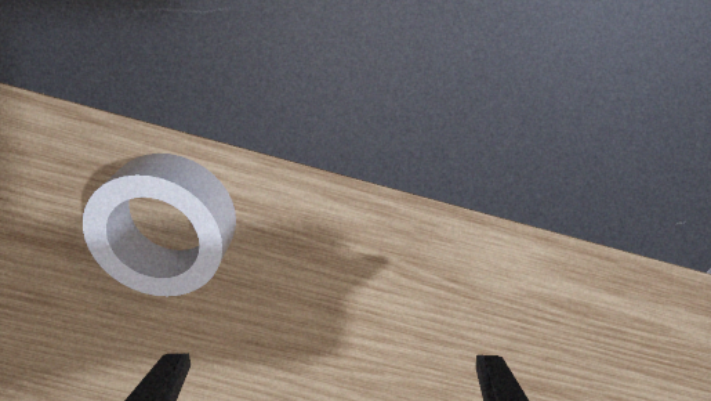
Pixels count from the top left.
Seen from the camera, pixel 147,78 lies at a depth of 188 mm.
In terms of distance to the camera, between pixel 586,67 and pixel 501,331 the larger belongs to pixel 501,331.
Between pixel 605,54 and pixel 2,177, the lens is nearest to pixel 605,54.
